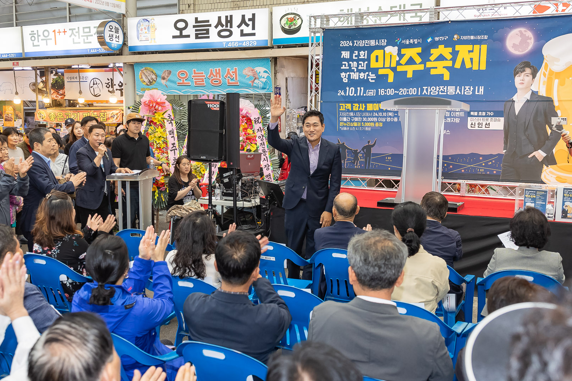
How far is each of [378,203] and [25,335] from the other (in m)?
4.40

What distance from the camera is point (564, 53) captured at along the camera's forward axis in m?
6.36

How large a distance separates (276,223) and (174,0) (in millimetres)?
7946

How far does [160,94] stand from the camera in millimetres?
10426

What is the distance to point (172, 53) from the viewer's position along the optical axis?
426 inches

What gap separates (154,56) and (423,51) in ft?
19.9

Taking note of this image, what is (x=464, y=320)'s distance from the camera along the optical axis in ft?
12.2

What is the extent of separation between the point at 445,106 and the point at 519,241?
2.72 m

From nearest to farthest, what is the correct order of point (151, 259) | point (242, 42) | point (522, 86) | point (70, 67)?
point (151, 259) → point (522, 86) → point (242, 42) → point (70, 67)

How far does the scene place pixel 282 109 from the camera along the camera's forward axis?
15.3ft

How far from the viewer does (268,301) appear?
8.14 feet

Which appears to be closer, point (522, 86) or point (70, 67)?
point (522, 86)

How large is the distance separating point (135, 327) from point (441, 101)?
439cm

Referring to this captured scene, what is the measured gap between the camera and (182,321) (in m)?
2.93

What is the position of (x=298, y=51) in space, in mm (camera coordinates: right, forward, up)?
(230, 9582, 2551)

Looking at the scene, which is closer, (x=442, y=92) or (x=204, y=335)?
(x=204, y=335)

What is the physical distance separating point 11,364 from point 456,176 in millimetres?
5900

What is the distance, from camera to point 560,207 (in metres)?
4.87

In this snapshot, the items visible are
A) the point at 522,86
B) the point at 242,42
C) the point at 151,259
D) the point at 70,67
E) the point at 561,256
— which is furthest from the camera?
the point at 70,67

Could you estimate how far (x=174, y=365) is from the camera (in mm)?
2363

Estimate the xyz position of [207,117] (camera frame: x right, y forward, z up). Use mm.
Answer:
(-813, 5411, 754)

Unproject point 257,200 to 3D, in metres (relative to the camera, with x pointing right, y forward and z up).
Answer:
(-0.41, 7.57, -0.15)

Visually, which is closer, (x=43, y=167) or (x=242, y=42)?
(x=43, y=167)
